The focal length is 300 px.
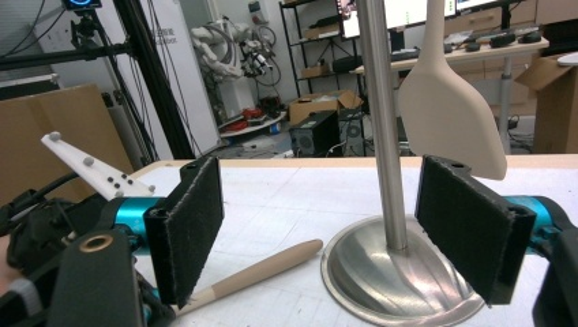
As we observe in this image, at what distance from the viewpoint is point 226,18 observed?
3.009 metres

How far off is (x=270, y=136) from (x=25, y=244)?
108.81 inches

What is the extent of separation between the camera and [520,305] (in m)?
0.214

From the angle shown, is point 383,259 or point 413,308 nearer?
point 413,308

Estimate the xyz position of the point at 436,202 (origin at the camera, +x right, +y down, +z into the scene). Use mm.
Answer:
(46, 12, 91)

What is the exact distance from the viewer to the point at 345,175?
467 mm

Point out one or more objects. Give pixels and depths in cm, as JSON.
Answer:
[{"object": "flat beige turner", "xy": [451, 111], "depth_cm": 21.3}]

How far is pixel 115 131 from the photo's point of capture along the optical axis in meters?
2.001

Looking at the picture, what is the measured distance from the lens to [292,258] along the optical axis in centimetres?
29.7

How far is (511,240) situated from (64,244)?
27.8 cm

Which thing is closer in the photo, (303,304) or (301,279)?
(303,304)

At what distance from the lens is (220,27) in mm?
2914

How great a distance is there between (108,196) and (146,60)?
1413 mm

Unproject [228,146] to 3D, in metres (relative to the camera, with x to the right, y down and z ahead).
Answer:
(-0.610, -0.162, 2.972)

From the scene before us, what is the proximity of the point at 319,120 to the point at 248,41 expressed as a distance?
1.807 meters

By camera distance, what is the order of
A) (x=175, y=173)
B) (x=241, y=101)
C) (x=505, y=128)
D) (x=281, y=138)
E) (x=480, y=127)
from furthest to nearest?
1. (x=241, y=101)
2. (x=281, y=138)
3. (x=505, y=128)
4. (x=175, y=173)
5. (x=480, y=127)

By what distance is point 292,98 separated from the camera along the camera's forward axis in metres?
3.547

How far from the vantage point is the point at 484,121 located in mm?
204
